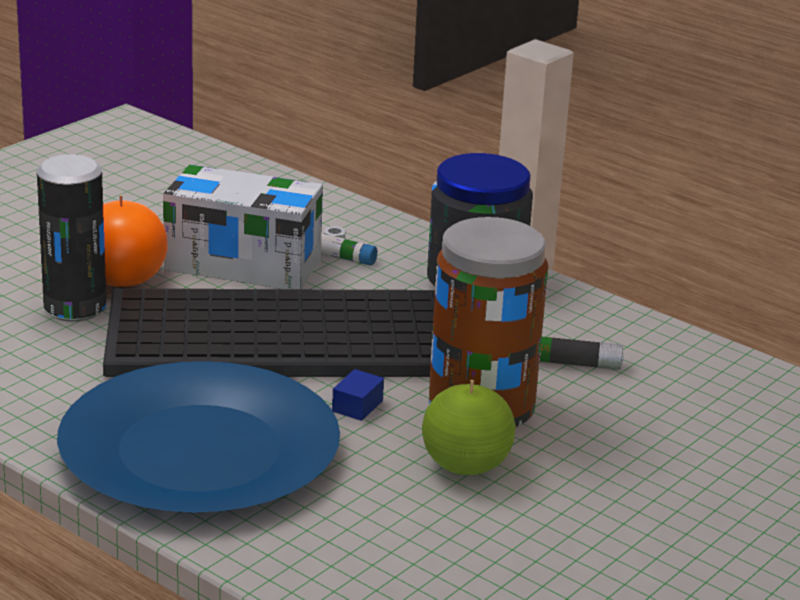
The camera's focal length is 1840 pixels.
How much further away from here is the box at <243, 227> than pixel <455, 472>, in meters? 0.24 m.
How much further away from here is pixel <63, 132> than pixel <197, 204>, in meters? 0.30 m.
I'd like the distance from the camera to the battery at <581, 353>. Report lengths in meters. 1.51 m.
In the actual world, the plate at <198, 436> is how far from pixel <279, 220>, in meters? 0.26 m.
